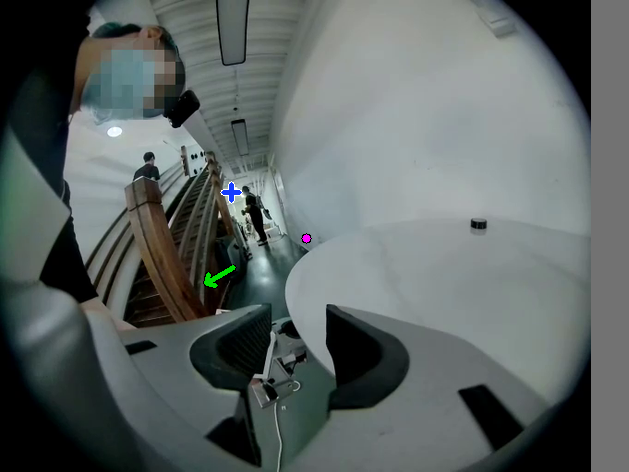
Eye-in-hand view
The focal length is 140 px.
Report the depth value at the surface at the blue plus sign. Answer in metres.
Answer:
The camera is separated from the surface at the blue plus sign by 4.16m.
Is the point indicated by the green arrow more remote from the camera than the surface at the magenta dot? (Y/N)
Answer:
N
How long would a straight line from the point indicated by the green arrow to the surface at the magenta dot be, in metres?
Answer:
The real-world distance between the point indicated by the green arrow and the surface at the magenta dot is approximately 1.66m.
